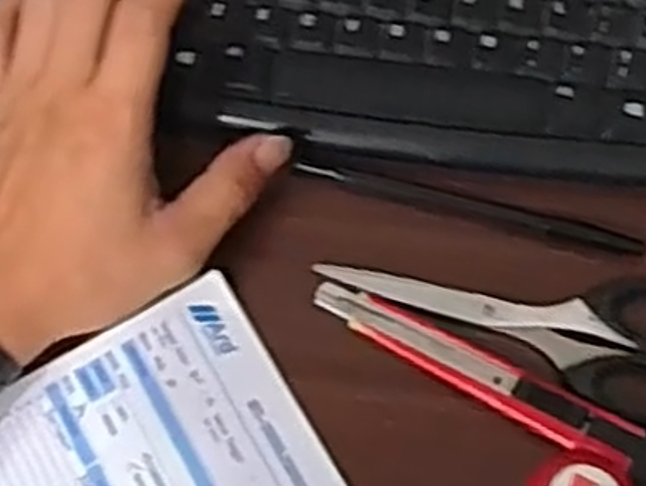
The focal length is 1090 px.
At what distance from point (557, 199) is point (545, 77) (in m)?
0.051

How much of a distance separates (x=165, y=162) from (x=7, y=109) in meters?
0.070

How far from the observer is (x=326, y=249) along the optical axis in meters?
0.443

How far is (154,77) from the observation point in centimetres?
40.8

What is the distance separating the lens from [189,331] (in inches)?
17.25

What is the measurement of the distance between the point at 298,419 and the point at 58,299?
101mm

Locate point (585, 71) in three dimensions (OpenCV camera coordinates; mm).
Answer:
(109, -71, 451)

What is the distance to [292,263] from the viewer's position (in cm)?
44.2

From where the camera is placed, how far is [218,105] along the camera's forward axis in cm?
46.6

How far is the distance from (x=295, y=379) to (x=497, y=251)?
3.80 inches

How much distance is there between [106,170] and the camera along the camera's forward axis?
1.336ft

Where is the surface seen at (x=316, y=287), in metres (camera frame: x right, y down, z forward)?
(-0.003, 0.018, 0.439)

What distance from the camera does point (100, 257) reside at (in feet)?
1.347

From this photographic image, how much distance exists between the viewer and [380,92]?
1.506ft

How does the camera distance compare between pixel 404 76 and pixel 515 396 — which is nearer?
pixel 515 396

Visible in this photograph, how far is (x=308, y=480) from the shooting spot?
41.1cm

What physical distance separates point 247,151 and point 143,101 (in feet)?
0.152

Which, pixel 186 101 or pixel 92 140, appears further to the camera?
pixel 186 101

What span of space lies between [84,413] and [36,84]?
126mm

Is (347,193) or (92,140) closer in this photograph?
(92,140)

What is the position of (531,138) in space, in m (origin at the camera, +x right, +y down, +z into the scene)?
(0.086, -0.043, 0.449)
